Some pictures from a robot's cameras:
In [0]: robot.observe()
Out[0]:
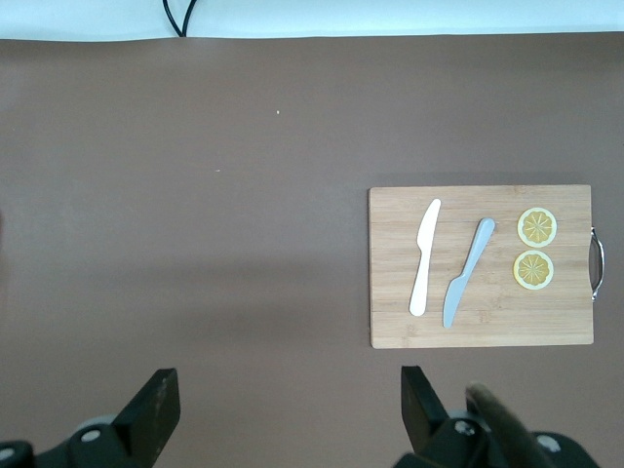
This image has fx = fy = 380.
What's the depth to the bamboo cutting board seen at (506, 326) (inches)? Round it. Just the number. 22
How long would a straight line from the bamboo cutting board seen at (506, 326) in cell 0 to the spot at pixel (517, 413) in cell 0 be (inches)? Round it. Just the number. 5
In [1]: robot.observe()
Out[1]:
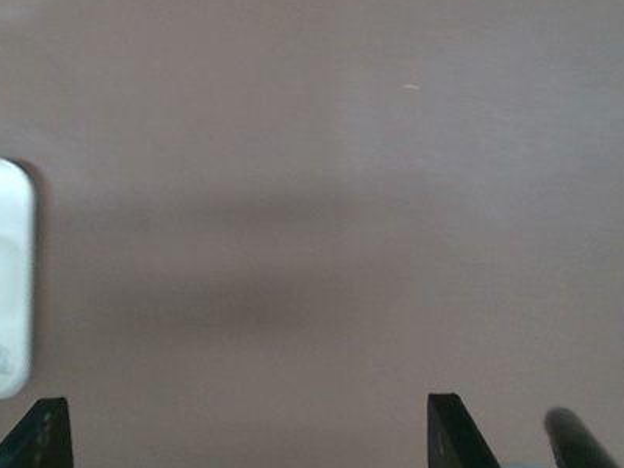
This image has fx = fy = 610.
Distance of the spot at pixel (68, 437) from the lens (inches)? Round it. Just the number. 6
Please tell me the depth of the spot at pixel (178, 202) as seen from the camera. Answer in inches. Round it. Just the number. 21
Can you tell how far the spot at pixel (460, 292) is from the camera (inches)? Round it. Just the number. 20
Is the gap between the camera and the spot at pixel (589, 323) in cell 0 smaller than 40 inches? yes
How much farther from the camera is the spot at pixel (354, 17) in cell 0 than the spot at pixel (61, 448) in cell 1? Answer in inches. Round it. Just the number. 17
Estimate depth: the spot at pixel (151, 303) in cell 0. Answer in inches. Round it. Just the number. 22
